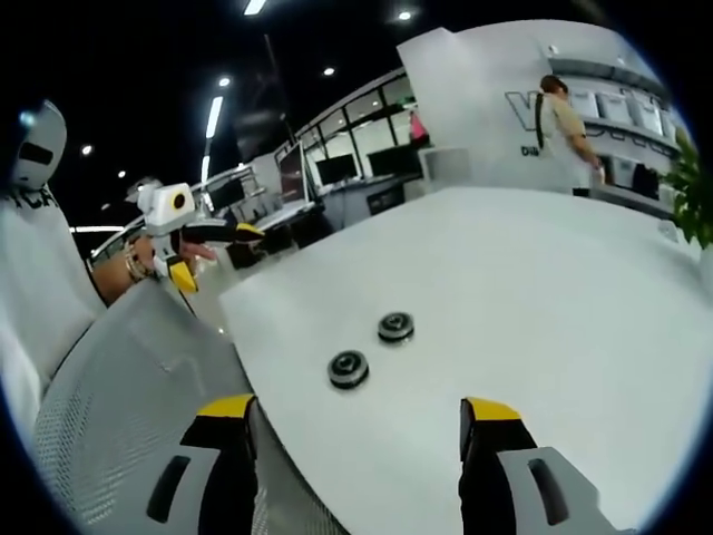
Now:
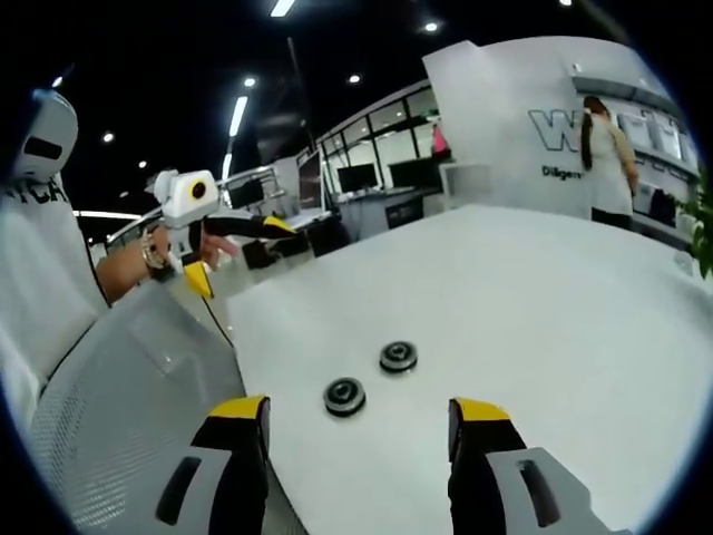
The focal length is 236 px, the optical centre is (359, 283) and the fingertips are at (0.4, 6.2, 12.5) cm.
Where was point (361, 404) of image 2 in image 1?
[365, 374]
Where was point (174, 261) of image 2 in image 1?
[159, 265]
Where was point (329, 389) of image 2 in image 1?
[332, 363]
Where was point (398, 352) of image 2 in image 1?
[395, 322]
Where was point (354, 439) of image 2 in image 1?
[360, 413]
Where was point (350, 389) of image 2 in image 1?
[353, 361]
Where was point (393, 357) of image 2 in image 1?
[391, 327]
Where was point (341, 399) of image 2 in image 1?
[345, 370]
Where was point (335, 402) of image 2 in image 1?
[340, 374]
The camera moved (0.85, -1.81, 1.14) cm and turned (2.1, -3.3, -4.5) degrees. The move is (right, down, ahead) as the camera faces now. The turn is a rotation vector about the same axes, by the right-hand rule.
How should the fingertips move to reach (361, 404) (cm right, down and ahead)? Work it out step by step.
Same point in image 1: (365, 374)
Lens distortion: too large to triangulate
Depth: about 21.4 cm
Right of the camera: about 0.2 cm
Down from the camera: about 12.1 cm
Offset = (right, down, depth) - fingertips = (0.2, 12.1, 21.4) - (0.4, 6.2, 12.5) = (-0.2, 5.9, 8.9) cm
Between the fingers? no
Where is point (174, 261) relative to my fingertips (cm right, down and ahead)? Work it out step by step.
Same point in image 1: (159, 265)
Lens distortion: too large to triangulate
Depth: about 21.8 cm
Right of the camera: about -22.2 cm
Down from the camera: about -2.7 cm
Offset = (right, down, depth) - fingertips = (-22.2, -2.7, 21.8) - (0.4, 6.2, 12.5) = (-22.6, -8.9, 9.3) cm
Between the fingers? no
